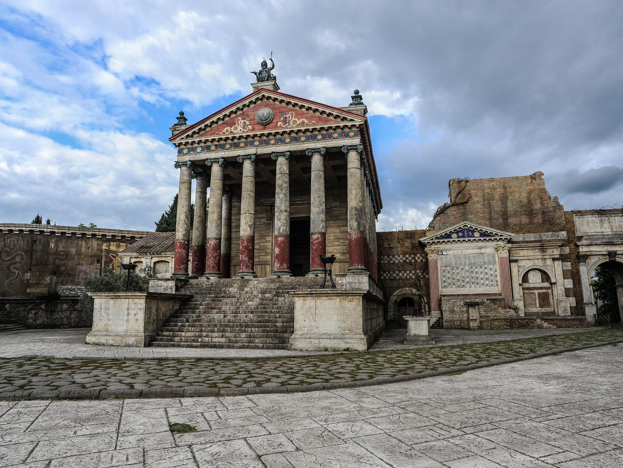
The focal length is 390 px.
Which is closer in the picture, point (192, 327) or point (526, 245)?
point (192, 327)

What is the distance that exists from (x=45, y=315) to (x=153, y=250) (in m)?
8.02

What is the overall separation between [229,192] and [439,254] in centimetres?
1309

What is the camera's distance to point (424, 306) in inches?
946

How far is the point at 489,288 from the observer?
2226cm

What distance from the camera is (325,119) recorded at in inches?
735

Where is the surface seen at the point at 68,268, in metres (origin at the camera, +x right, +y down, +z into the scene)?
(-21.25, 2.97, 34.17)

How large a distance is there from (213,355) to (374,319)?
690cm

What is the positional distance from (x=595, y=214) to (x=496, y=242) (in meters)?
5.98

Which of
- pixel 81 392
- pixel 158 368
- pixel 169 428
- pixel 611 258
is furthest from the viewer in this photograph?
pixel 611 258

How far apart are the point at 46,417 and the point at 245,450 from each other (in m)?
2.55

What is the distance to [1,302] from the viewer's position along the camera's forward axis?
26.2 meters

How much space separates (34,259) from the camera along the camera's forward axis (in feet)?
111

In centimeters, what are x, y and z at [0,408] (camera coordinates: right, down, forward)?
(-360, 202, 453)

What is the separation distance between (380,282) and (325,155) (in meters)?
10.1

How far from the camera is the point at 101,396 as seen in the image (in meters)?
5.07

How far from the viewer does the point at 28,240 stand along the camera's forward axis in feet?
111

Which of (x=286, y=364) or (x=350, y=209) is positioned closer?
(x=286, y=364)

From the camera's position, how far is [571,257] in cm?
2233

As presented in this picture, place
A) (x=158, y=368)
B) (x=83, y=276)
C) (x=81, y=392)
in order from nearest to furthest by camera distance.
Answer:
(x=81, y=392) < (x=158, y=368) < (x=83, y=276)

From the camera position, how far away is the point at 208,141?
64.6 feet

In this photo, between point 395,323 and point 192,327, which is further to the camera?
point 395,323

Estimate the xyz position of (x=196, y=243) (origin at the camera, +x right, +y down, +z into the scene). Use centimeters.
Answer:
(-579, 47, 1965)
